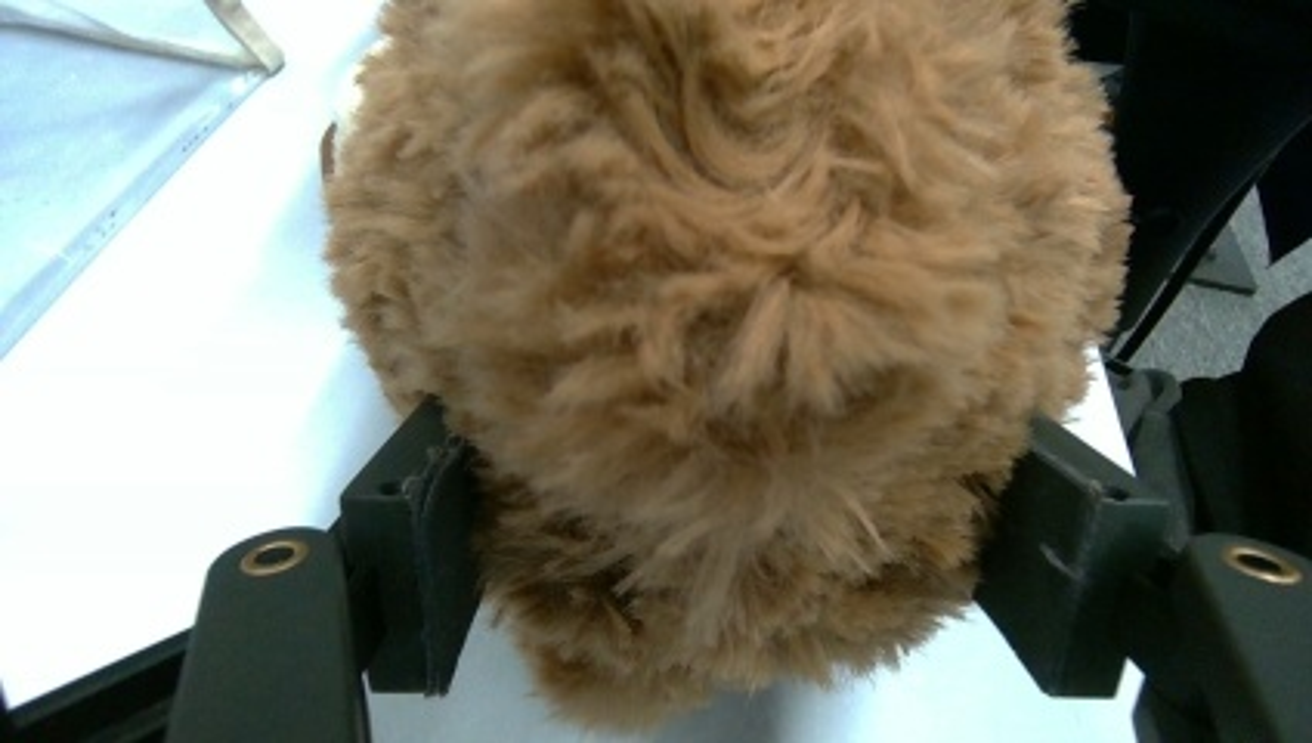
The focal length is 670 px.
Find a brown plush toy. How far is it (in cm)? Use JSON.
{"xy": [725, 249], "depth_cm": 6.1}
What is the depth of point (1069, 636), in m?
0.072
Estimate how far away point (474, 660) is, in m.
0.136
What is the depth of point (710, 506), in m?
0.067
